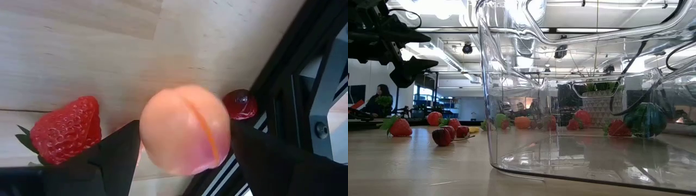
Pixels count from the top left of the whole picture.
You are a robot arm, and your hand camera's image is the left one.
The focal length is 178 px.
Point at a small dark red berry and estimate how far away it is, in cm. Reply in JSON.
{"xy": [239, 104], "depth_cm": 12.0}
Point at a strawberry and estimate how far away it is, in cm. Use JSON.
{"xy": [64, 129], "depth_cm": 8.5}
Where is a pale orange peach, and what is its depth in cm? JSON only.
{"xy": [185, 129], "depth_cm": 9.1}
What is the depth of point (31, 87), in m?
0.09
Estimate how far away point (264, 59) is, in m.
0.12
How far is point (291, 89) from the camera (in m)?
0.10
